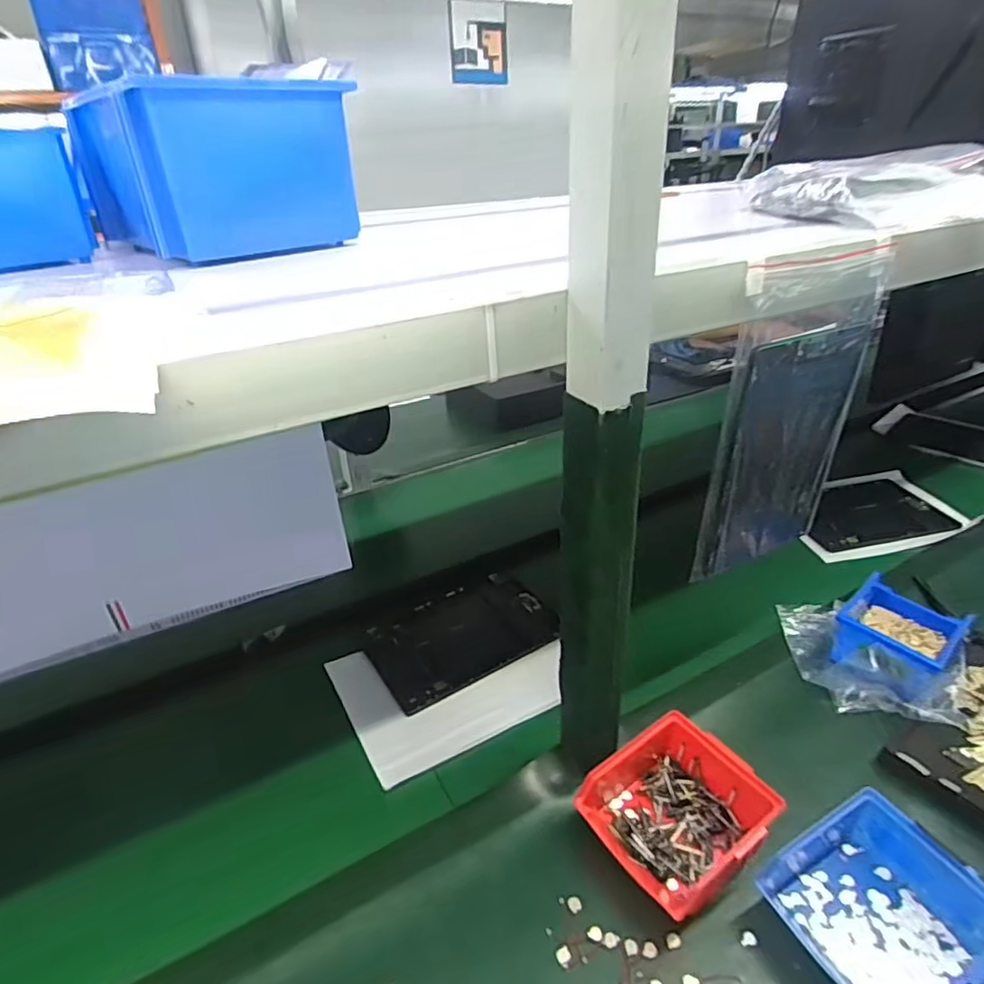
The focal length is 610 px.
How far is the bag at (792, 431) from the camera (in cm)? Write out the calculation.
Edge pixels: (889, 239), (693, 581)
Physical size ≈ 37.4 cm
Apparent size = √((889 − 693)² + (581 − 239)²) = 394 px
Depth = focal length × physical size ÷ apparent size = 610 × 37.4 ÷ 394 = 57.9 cm
